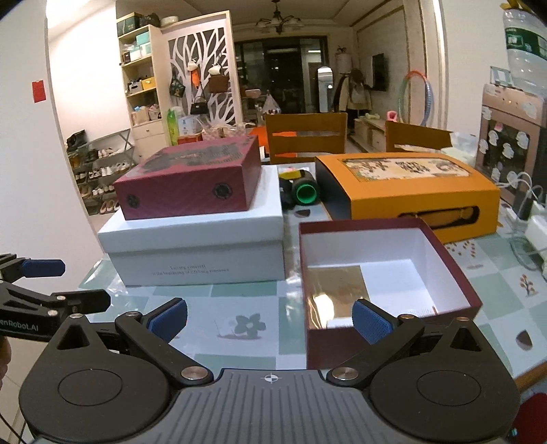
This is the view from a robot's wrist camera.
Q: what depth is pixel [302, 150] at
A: 1221 mm
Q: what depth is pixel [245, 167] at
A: 329 mm
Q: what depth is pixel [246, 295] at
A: 369 mm
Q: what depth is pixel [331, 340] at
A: 216 mm
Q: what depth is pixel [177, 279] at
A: 386 mm
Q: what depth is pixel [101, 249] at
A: 1623 mm
